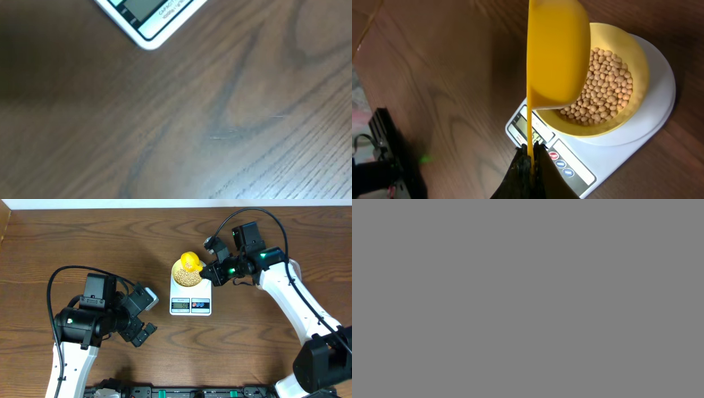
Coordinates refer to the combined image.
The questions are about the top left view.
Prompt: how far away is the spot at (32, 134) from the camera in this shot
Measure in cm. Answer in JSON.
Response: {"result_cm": 30.2}

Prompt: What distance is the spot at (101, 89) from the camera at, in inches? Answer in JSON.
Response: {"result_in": 12.2}

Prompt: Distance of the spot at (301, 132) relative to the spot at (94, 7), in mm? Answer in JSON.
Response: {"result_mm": 207}

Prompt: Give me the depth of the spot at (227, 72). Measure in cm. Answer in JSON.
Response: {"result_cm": 31.8}

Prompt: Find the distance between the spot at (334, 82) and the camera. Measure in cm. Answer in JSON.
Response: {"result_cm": 32.4}

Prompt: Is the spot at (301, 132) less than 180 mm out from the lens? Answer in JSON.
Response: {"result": false}

